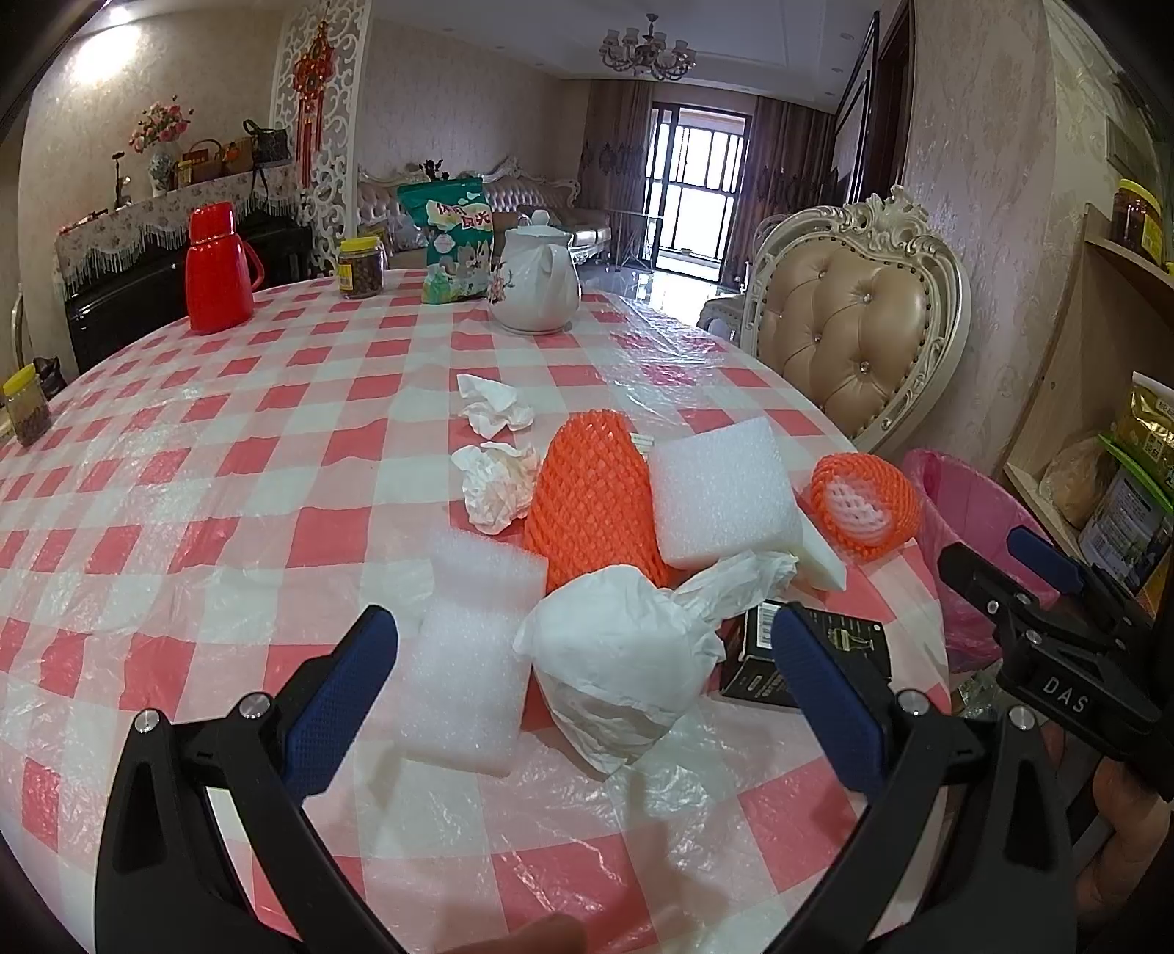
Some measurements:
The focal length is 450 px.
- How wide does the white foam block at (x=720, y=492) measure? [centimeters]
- 6.8cm
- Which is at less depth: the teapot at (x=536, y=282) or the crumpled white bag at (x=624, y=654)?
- the crumpled white bag
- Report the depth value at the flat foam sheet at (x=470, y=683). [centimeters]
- 16.8cm
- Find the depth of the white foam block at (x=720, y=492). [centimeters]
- 20.8cm
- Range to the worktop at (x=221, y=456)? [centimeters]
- 31.4cm
